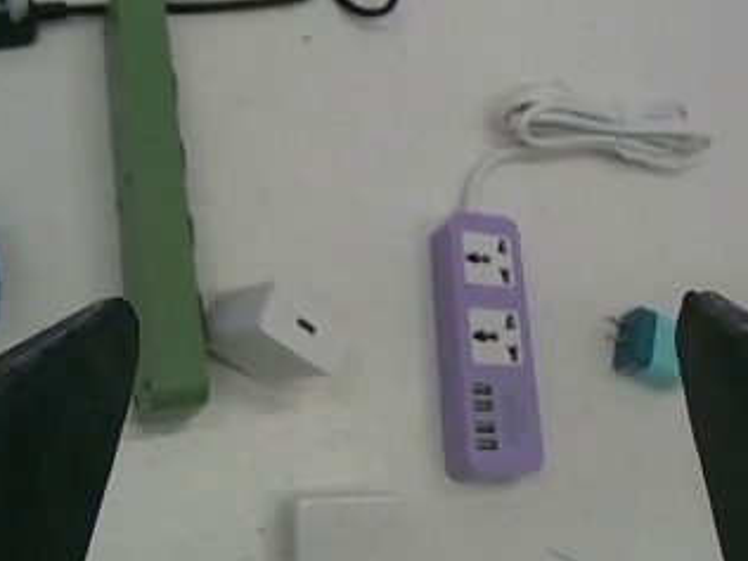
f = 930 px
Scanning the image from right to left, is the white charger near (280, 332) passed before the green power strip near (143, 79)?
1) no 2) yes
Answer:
2)
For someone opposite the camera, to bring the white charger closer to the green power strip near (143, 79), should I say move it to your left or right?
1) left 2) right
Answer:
2)
